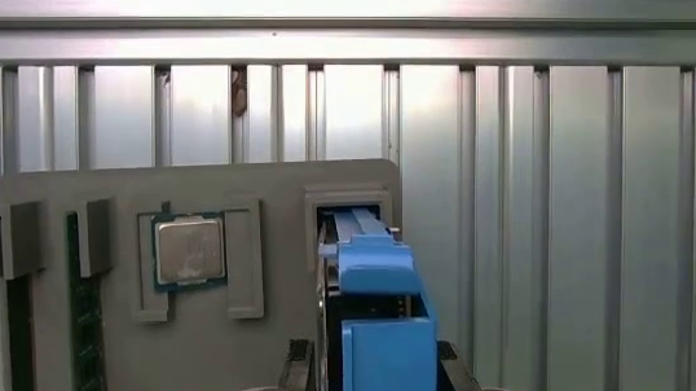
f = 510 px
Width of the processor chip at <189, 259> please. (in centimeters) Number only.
3.2
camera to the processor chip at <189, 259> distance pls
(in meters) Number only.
0.251
